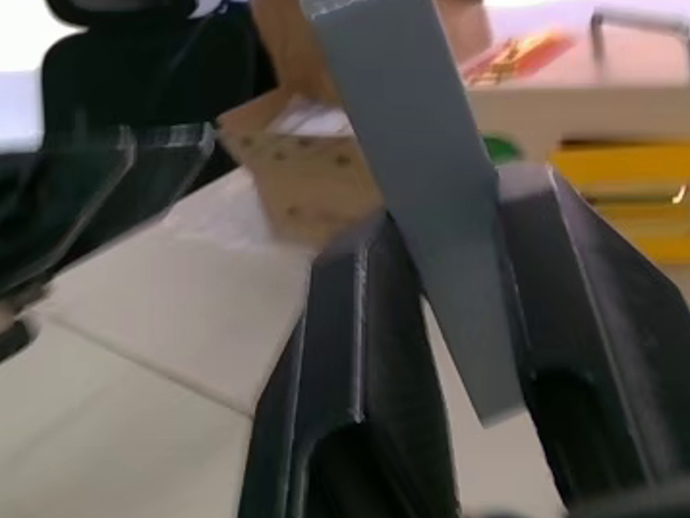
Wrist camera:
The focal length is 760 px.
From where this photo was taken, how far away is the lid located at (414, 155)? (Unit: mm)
94 mm.
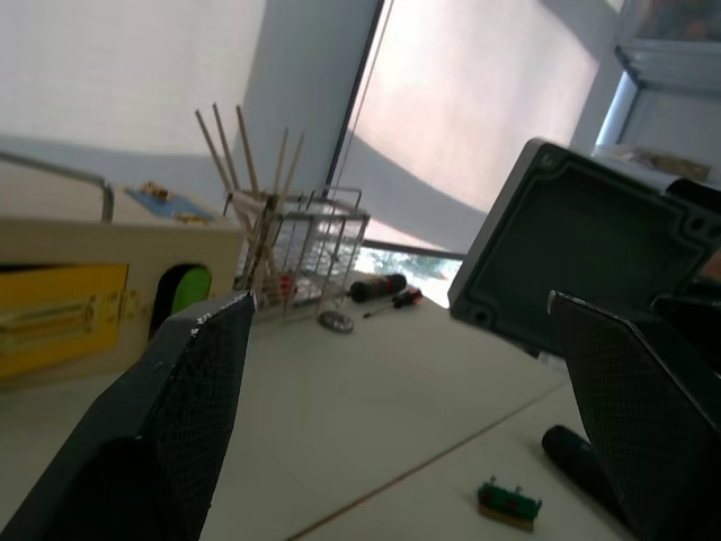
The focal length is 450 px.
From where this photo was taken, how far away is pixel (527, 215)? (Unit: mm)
133 mm.
